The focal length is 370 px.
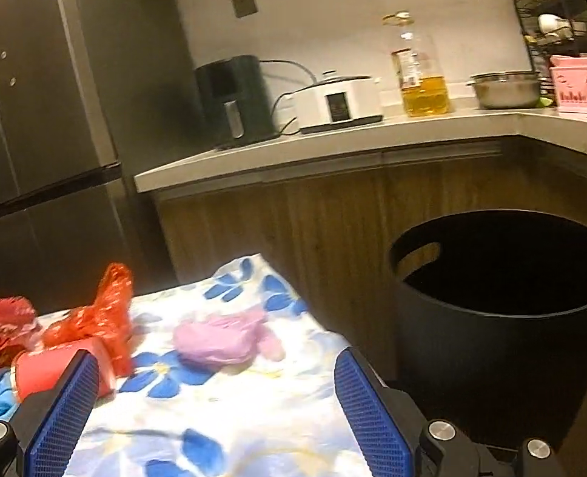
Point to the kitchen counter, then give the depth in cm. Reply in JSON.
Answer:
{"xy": [339, 144], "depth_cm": 82.3}

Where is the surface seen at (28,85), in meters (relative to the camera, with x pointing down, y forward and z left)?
(-0.444, 0.781, 0.698)

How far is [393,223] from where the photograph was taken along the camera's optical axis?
86.8 centimetres

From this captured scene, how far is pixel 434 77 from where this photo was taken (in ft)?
3.382

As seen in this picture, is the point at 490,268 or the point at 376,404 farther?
the point at 490,268

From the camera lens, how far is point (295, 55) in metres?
1.287

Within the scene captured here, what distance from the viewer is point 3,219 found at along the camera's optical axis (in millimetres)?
974

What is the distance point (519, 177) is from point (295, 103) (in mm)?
680

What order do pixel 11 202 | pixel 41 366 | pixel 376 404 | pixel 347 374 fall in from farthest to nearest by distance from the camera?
pixel 11 202
pixel 41 366
pixel 347 374
pixel 376 404

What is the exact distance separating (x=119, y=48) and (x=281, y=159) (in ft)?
1.961

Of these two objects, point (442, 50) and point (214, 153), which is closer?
point (214, 153)

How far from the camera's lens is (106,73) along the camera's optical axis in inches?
33.88

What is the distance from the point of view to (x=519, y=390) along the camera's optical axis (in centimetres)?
20.7

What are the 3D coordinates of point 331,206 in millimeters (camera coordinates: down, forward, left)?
(-76, 888, -91)

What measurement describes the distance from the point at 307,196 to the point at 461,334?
69.6 cm

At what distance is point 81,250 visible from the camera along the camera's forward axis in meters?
0.929

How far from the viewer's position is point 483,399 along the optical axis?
8.75 inches

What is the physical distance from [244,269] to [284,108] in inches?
35.25
